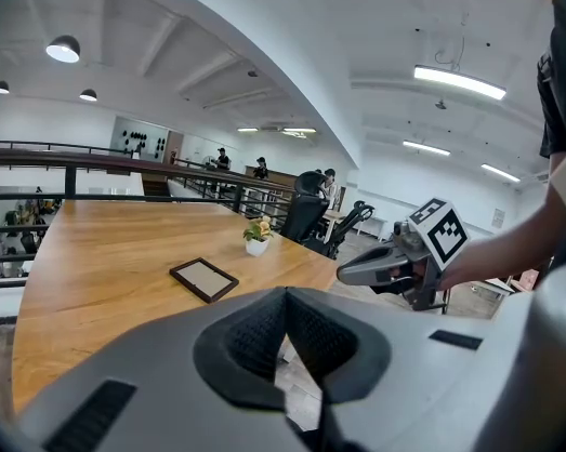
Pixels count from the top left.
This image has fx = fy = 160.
- Less than 20 feet between the lens and the spot at pixel x=385, y=148?
A) Yes
B) No
- A) Yes
- the spot at pixel x=187, y=236 or the spot at pixel x=352, y=65 nearer to camera
A) the spot at pixel x=352, y=65
B) the spot at pixel x=187, y=236
- B) the spot at pixel x=187, y=236
- What distance separates the spot at pixel x=294, y=266 from the camera?
A) 2.1 feet
B) 3.5 feet
- A) 2.1 feet
- distance from camera to the spot at pixel x=347, y=120?
A) 2.2 feet
B) 9.5 feet
C) 4.5 feet
- B) 9.5 feet
- Tell me the distance from the viewpoint to the spot at pixel x=146, y=98.
A) 37.0 feet
B) 10.4 feet
C) 24.2 feet
D) 15.8 feet
- B) 10.4 feet
- I'd like the distance from the camera to the spot at pixel x=182, y=96.
A) 12.7 feet
B) 6.8 feet
C) 3.6 feet
D) 1.9 feet
- A) 12.7 feet
